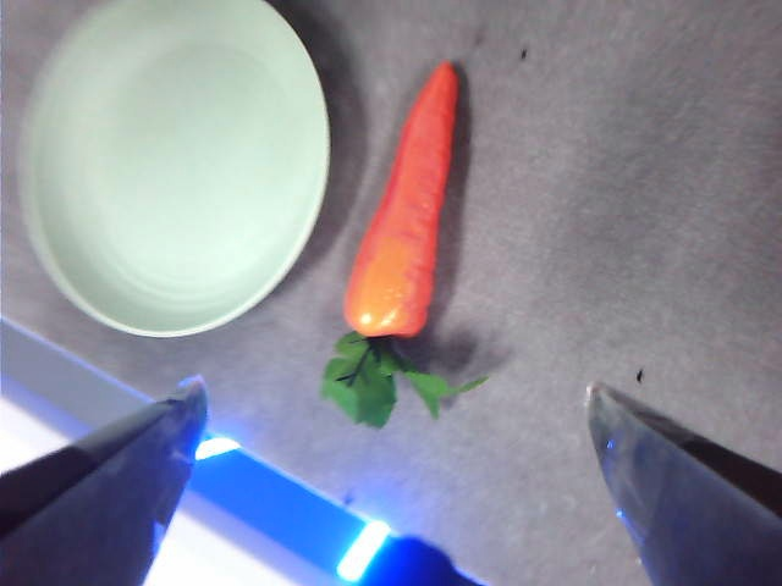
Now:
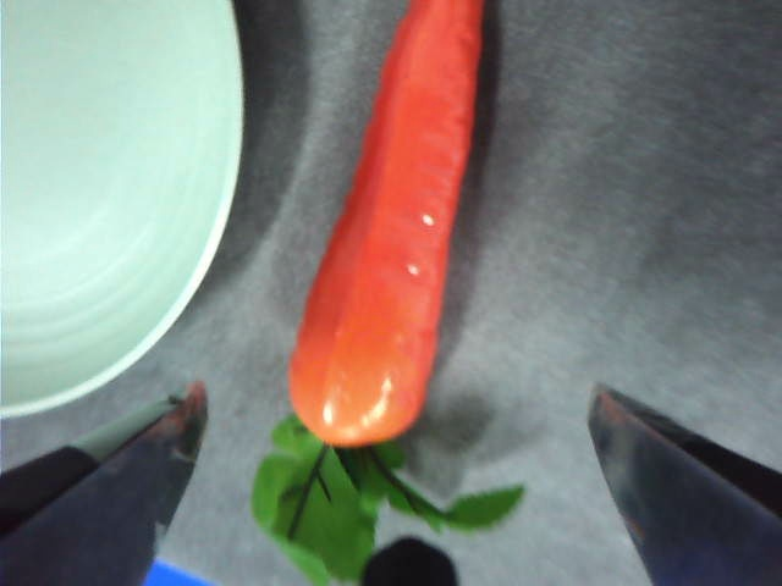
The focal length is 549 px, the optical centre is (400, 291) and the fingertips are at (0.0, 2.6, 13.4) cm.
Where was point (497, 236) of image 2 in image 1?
[474, 225]
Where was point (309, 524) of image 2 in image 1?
[353, 393]
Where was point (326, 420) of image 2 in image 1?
[363, 322]
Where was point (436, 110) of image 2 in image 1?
[426, 147]
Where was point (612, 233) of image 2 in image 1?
[544, 219]
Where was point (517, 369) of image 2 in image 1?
[491, 310]
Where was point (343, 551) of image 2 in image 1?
[373, 413]
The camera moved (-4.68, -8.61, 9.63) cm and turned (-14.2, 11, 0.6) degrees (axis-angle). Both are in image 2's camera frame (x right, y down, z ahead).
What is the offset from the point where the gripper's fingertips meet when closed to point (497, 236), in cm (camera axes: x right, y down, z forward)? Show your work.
Match in image 1: (474, 225)
Lens distortion: small
Corrected for the turn = (474, 225) rotated by (14.2, -11, -0.6) degrees = (367, 80)
Parallax in y = 80 - 236 = -156 px
Pixels from centre = 80 - 291 = -211 px
Depth = (focal length * move down - pixels from centre * move ahead) / parallax = (549 * (-8.61) - (-211) * 9.63) / (-156) = (-4726.89 - (-2031.93)) / (-156) = -2694.96 / (-156) = 17.3 cm
Right of the camera = (x - centre x) * depth / focal length = (497 - 400) * 17.3 / 549 = 3.1 cm
Down from the camera = (y - centre y) * depth / focal length = (236 - 291) * 17.3 / 549 = -1.7 cm
From the fingertips = (right, down, depth) - fingertips = (3.1, -1.7, 17.3) - (0.0, 2.6, 13.4) = (3.1, -4.3, 3.9) cm
Between the fingers? no
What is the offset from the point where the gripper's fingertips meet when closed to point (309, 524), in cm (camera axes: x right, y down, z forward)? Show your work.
Match in image 1: (353, 393)
Lens distortion: small
Corrected for the turn = (353, 393) rotated by (14.2, -11, -0.6) degrees = (245, 258)
Parallax in y = 258 - 524 = -266 px
Pixels from centre = 258 - 291 = -33 px
Depth = (focal length * move down - pixels from centre * move ahead) / parallax = (549 * (-8.61) - (-33) * 9.63) / (-266) = (-4726.89 - (-317.79)) / (-266) = -4409.1 / (-266) = 16.6 cm
Right of the camera = (x - centre x) * depth / focal length = (309 - 400) * 16.6 / 549 = -2.8 cm
Down from the camera = (y - centre y) * depth / focal length = (524 - 291) * 16.6 / 549 = 7.0 cm
From the fingertips = (right, down, depth) - fingertips = (-2.8, 7.0, 16.6) - (0.0, 2.6, 13.4) = (-2.8, 4.4, 3.2) cm
Between the fingers? no
